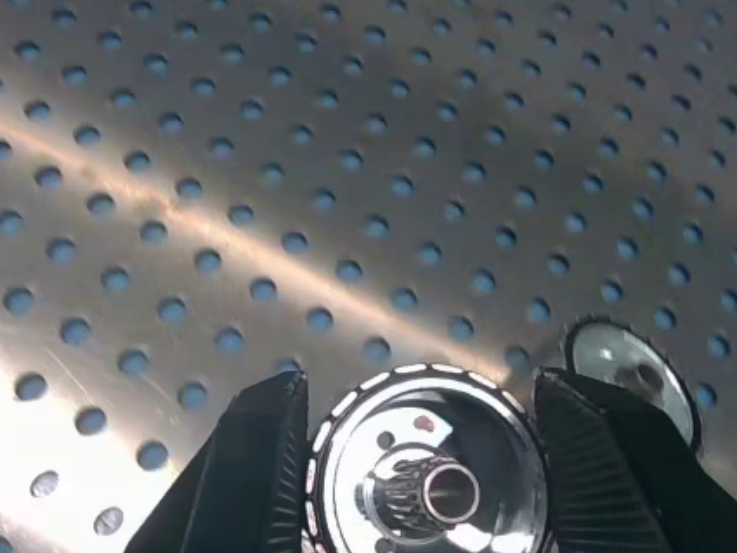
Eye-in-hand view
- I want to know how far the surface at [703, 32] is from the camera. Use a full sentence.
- The surface at [703, 32] lies at roughly 12.3 inches from the camera.
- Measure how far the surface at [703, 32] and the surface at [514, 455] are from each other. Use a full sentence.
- The surface at [703, 32] and the surface at [514, 455] sit about 11.3 inches from each other.
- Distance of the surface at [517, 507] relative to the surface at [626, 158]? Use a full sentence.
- The vector from the surface at [626, 158] to the surface at [517, 507] has a length of 8.1 inches.
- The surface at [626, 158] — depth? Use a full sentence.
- Measured from the camera, the surface at [626, 158] is 10.5 inches away.
